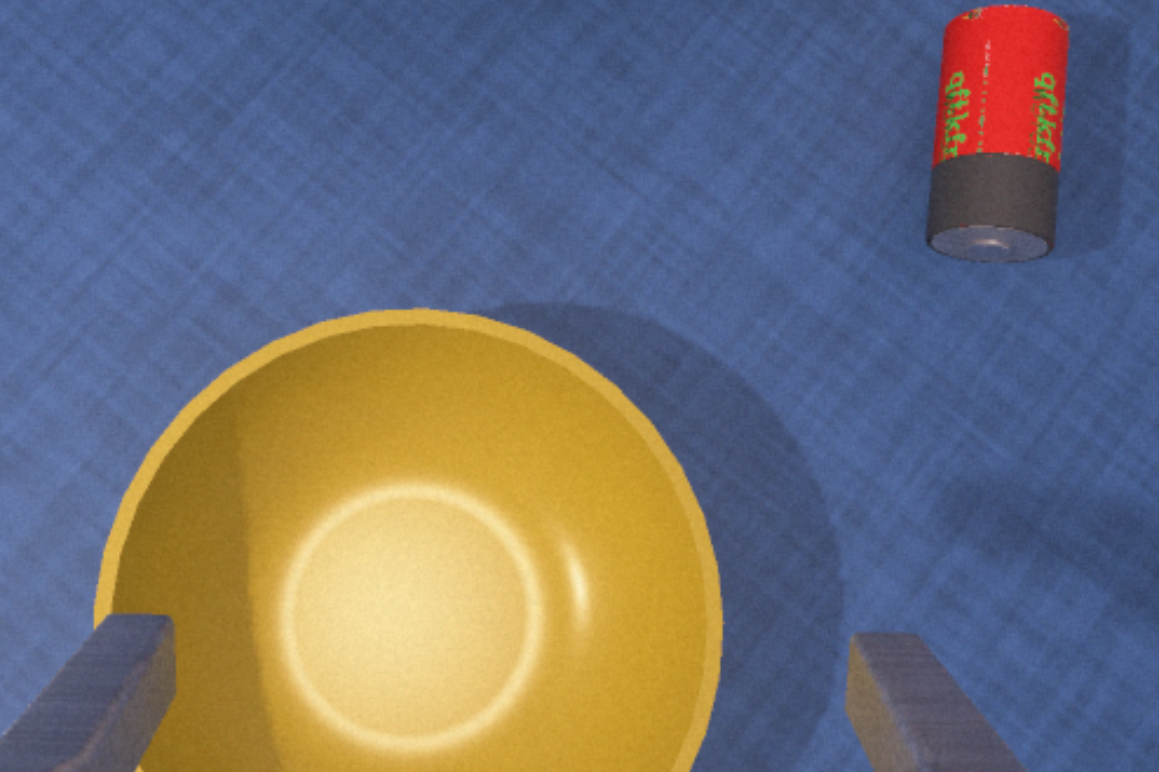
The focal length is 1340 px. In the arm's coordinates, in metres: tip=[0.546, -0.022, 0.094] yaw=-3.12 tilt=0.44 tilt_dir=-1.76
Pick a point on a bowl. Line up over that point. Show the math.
Bowl: pixel (418, 608)
Spot straight below the gripper: (447, 640)
Error right in the image ≈ -0.006 m
Error up in the image ≈ 0.006 m
Image right, in the arm's axes = (cos(yaw), sin(yaw)) = (cos(-3.12), sin(-3.12)) = (-1.000, -0.022)
Image up, in the arm's axes = (-sin(yaw), cos(yaw)) = (0.022, -1.000)
Move = error right × image right + error up × image up = -0.006 × (-1.000, -0.022) + 0.006 × (0.022, -1.000) = (0.006, -0.006) m
Goal = tip + move = (0.546, -0.022) + (0.006, -0.006) = (0.552, -0.028) m
Length of the move = √(0.006² + (-0.006)²) = 0.008 m
Already lined up (within 0.02 m)? 0.008 < 0.02, so yes
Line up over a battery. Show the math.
Battery: pixel (998, 134)
Spot straight below the gripper: (447, 640)
Error right in the image ≈ 0.110 m
Error up in the image ≈ 0.106 m
Image right, in the arm's axes = (cos(yaw), sin(yaw)) = (cos(-3.12), sin(-3.12)) = (-1.000, -0.022)
Image up, in the arm's axes = (-sin(yaw), cos(yaw)) = (0.022, -1.000)
Move = error right × image right + error up × image up = 0.110 × (-1.000, -0.022) + 0.106 × (0.022, -1.000) = (-0.108, -0.108) m
Goal = tip + move = (0.546, -0.022) + (-0.108, -0.108) = (0.438, -0.130) m
Length of the move = √((-0.108)² + (-0.108)²) = 0.153 m
Already lined up (within 0.02 m)? 0.153 ≥ 0.02, so no
